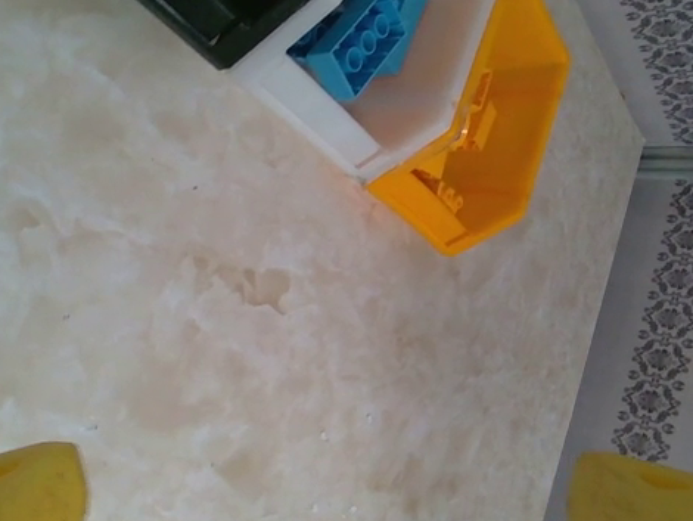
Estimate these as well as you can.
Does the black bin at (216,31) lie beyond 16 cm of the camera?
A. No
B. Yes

B.

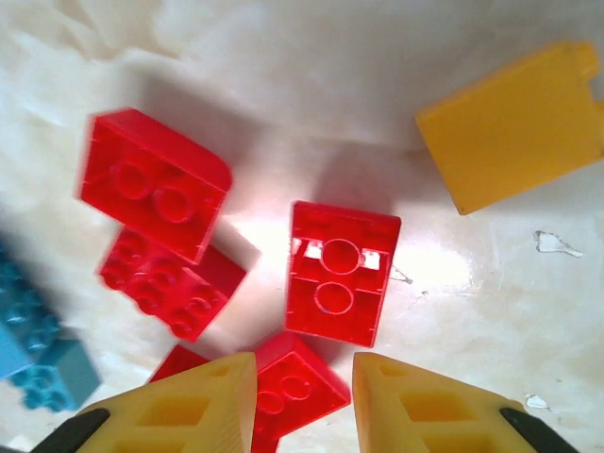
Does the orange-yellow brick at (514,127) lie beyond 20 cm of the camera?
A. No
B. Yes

A.

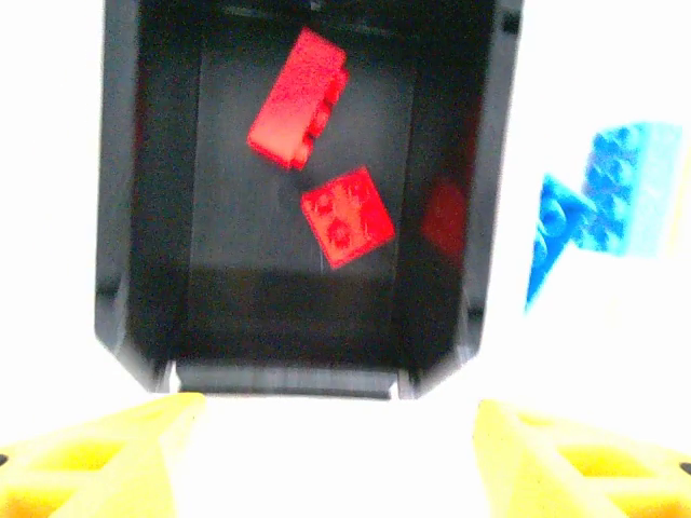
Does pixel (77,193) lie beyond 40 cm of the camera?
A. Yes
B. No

B.

